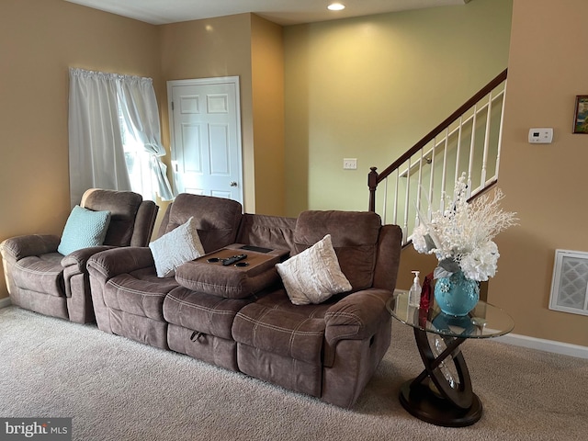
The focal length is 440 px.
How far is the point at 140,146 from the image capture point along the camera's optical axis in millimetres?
5027

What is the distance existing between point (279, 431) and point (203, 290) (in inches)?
38.7

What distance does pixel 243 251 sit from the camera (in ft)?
10.5

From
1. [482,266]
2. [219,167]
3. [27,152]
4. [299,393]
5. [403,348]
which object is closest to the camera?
[482,266]

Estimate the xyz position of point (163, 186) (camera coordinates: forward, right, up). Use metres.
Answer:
(5.29, -1.57, 0.40)

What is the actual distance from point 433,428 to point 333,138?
347 cm

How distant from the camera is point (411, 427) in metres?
2.28

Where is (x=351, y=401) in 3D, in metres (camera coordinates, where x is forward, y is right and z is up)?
(2.37, 0.31, -0.98)

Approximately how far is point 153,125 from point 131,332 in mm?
2774

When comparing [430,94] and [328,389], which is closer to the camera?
[328,389]

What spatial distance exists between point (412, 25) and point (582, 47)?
6.74 ft

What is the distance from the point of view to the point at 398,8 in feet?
14.5

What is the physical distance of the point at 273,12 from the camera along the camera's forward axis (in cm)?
454

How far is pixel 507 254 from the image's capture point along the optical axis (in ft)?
10.3

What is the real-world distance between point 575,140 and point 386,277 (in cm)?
151

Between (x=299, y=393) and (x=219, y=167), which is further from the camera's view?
(x=219, y=167)

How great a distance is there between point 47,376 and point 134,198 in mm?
1726

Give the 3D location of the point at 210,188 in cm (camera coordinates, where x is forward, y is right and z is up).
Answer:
(521, -99, 38)

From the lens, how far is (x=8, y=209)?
3.83 metres

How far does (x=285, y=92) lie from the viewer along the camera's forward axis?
526 centimetres

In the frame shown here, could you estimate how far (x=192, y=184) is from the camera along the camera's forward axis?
17.5 feet

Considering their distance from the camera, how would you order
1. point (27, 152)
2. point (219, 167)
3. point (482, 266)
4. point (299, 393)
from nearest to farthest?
1. point (482, 266)
2. point (299, 393)
3. point (27, 152)
4. point (219, 167)
